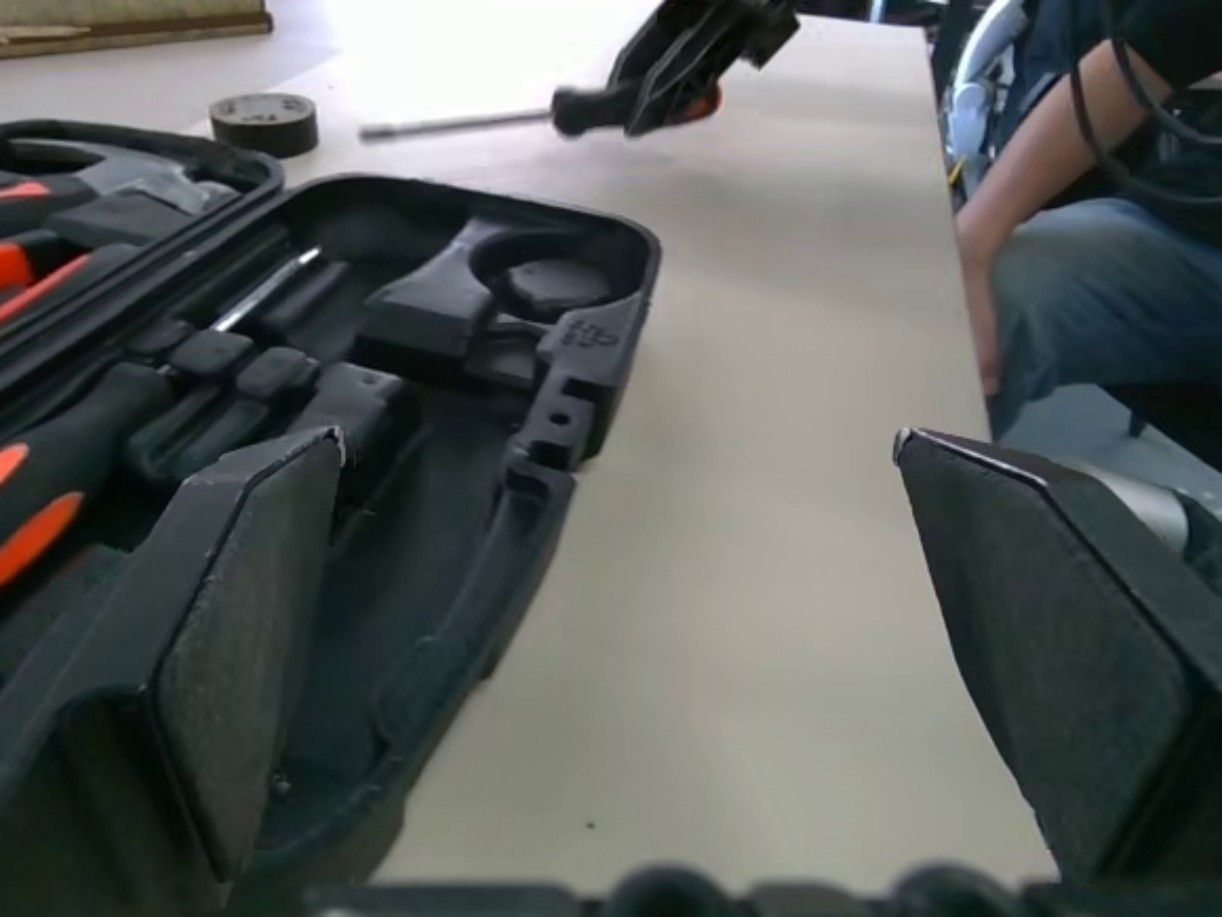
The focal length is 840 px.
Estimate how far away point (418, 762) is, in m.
0.14
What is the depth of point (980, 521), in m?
0.09
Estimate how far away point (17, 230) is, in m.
0.29
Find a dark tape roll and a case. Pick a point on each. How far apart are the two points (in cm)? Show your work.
Dark tape roll: pixel (272, 125), depth ~ 40.5 cm
Case: pixel (188, 717), depth ~ 6.1 cm
Offset across the image ~ 19.9 cm
Depth offset = 40.5 - 6.1 = 34.4 cm
Straight-line distance = sqrt(offset across the image**2 + depth offset**2) = sqrt(19.9**2 + 34.4**2) = 39.7 cm
